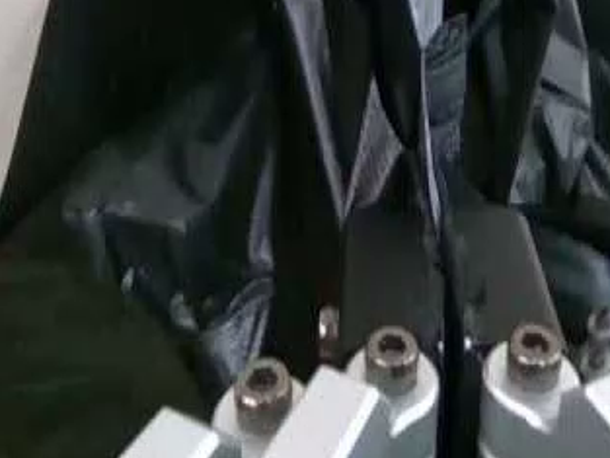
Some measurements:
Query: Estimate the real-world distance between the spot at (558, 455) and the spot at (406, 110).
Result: The real-world distance between the spot at (558, 455) and the spot at (406, 110) is approximately 6.4 cm.
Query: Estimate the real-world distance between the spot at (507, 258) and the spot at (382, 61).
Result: The real-world distance between the spot at (507, 258) and the spot at (382, 61) is approximately 4.2 cm.
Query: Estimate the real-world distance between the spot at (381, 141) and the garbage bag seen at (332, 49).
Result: The real-world distance between the spot at (381, 141) and the garbage bag seen at (332, 49) is approximately 2.1 cm.
